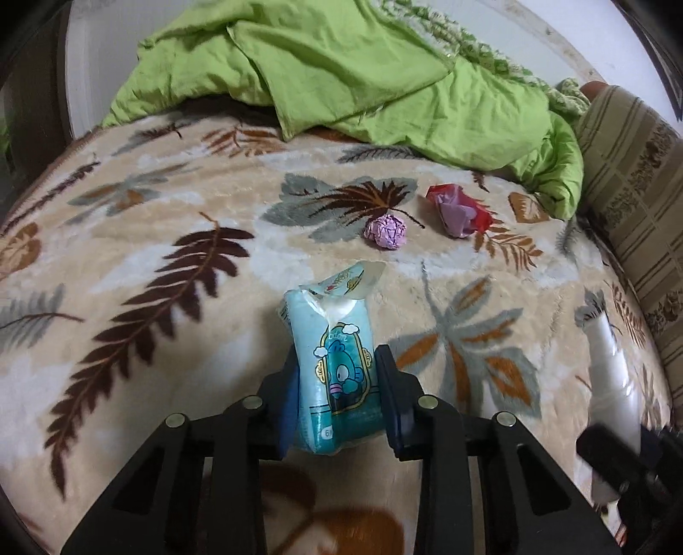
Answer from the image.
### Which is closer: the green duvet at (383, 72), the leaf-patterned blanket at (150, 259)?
the leaf-patterned blanket

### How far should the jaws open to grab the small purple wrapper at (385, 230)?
roughly 3.4 cm

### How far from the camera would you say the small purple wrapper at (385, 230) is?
roughly 20.2 cm

